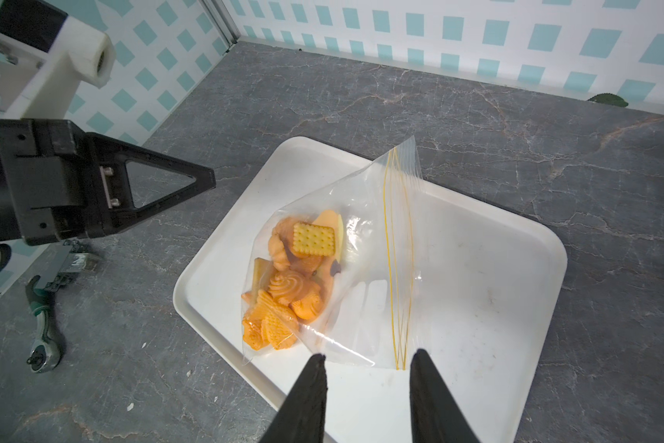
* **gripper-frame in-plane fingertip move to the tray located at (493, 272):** Right by 131 mm, then down by 72 mm
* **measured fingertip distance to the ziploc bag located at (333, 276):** 212 mm
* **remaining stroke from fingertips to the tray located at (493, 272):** 158 mm
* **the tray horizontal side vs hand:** Right
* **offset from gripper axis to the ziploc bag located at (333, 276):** Left by 38 mm, then down by 96 mm
